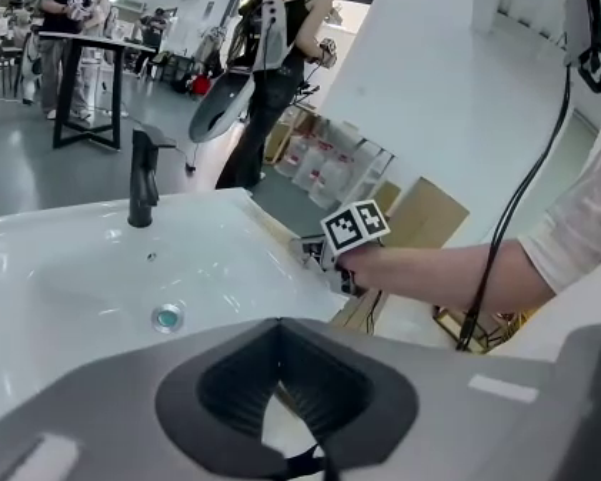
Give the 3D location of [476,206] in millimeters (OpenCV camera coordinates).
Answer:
(1724, -294, 1800)

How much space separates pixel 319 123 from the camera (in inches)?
87.66

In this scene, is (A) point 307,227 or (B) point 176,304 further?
(A) point 307,227

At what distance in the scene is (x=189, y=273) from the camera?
34.7 centimetres

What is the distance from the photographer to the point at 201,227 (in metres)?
0.412

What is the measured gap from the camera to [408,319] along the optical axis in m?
1.777

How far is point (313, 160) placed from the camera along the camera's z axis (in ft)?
6.694

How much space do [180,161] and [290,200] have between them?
97.7cm

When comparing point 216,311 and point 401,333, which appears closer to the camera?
point 216,311

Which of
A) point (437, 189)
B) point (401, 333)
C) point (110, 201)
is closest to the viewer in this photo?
point (110, 201)

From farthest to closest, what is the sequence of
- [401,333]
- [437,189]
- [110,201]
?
[437,189] → [401,333] → [110,201]

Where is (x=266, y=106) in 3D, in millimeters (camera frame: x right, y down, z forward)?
(-174, -713, 1004)

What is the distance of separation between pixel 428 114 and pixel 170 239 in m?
2.450

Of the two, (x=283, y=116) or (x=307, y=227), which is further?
(x=283, y=116)

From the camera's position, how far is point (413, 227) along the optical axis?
2.151 metres

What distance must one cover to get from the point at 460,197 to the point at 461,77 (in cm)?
119.4

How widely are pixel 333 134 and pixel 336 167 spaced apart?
44.1cm

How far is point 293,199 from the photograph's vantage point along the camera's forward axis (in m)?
1.925

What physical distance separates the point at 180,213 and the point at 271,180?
5.547 feet

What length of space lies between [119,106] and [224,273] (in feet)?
5.196

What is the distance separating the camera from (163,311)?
0.303 m

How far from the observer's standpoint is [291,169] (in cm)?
222.2

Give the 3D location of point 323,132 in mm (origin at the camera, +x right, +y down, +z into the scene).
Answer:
(260, -1156, 2129)
